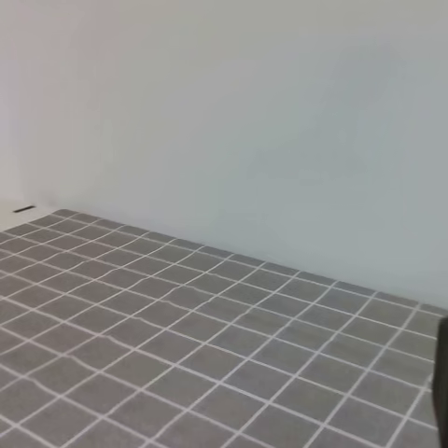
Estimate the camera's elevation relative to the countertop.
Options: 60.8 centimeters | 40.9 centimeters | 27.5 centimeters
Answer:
27.5 centimeters
